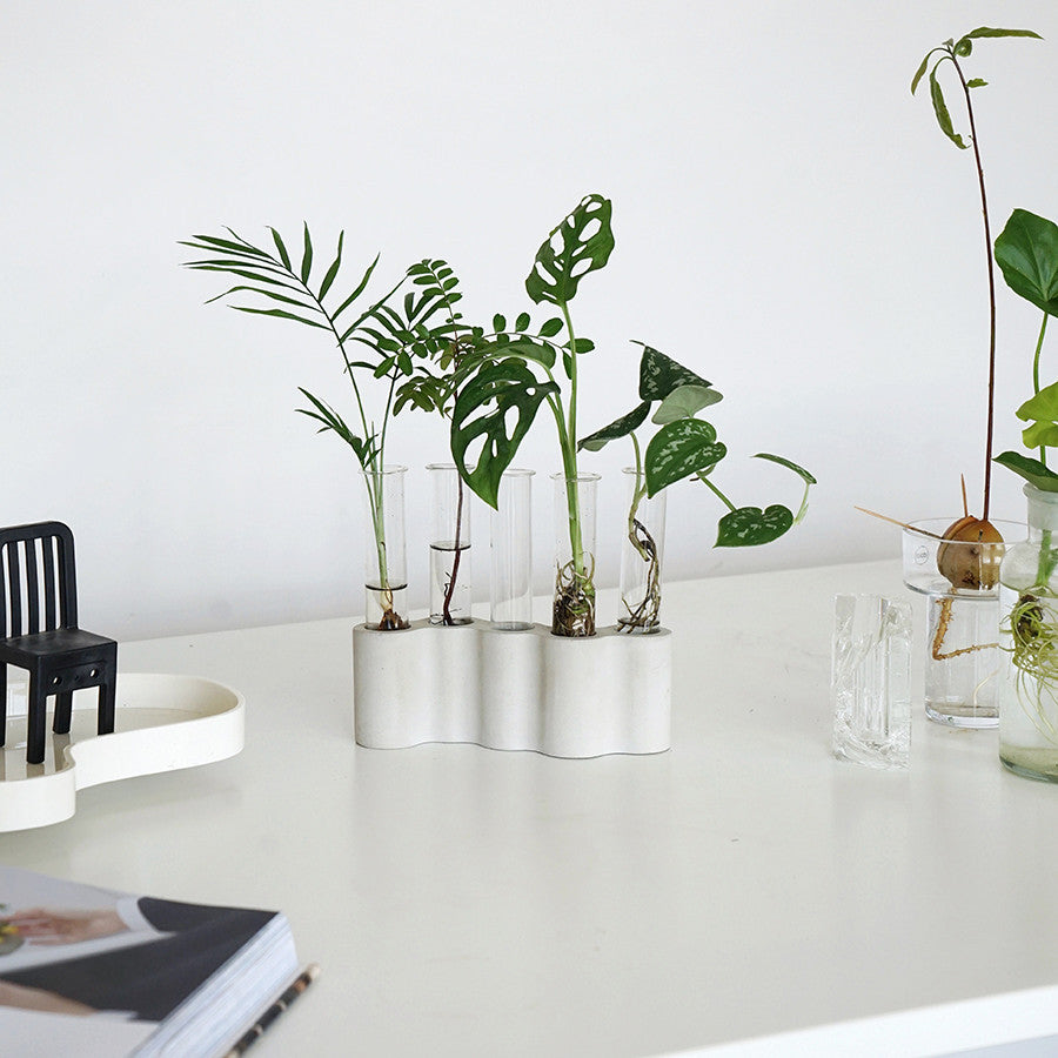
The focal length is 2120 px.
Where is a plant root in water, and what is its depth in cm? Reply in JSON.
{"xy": [653, 583], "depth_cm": 123.5}
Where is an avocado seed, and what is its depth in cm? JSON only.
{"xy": [971, 554], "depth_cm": 126.4}
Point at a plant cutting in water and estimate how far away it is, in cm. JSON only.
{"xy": [958, 140], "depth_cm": 121.5}
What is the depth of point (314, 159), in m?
1.64
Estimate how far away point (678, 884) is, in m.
1.07
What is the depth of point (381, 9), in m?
1.64
